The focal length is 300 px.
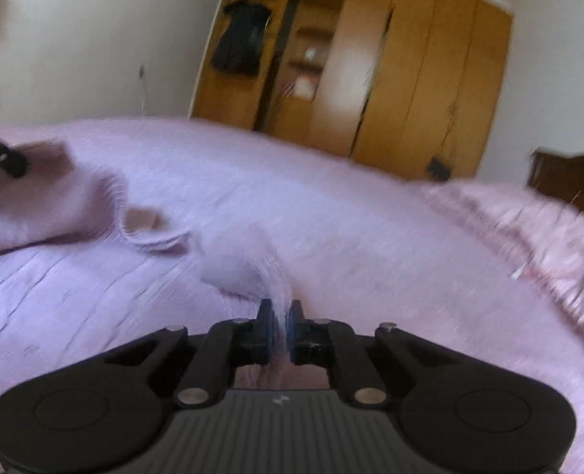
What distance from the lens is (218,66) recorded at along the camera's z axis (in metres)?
2.73

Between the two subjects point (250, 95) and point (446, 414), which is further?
point (250, 95)

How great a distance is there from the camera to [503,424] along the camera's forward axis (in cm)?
3.9

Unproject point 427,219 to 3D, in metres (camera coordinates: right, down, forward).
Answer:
(0.382, -0.049, 0.777)

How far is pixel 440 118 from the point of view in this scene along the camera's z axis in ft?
8.07

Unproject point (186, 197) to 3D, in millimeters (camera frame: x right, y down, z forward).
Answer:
(-164, -62, 441)

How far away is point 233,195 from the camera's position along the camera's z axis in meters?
0.51

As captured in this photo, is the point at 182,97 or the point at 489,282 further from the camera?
the point at 182,97

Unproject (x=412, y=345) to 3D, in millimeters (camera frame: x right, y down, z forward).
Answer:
(36, 32, 79)

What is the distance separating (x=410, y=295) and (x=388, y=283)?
3.3 cm

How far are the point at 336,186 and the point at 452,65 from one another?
8.390 ft

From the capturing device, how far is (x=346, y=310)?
0.28m

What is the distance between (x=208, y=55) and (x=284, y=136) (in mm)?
1493

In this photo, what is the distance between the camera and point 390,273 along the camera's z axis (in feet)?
1.30

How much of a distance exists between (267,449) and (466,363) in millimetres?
55

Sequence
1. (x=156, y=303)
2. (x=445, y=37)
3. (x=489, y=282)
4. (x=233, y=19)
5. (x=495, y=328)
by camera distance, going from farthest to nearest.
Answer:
(x=233, y=19) > (x=445, y=37) > (x=489, y=282) > (x=495, y=328) > (x=156, y=303)

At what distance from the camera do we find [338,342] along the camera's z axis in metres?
0.08

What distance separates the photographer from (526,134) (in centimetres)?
181.7

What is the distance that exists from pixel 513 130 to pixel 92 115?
11.395 feet

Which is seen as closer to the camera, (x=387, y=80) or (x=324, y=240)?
(x=324, y=240)

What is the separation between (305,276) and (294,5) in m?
3.46

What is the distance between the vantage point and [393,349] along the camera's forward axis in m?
0.08

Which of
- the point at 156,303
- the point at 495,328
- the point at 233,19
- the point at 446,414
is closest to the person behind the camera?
the point at 446,414
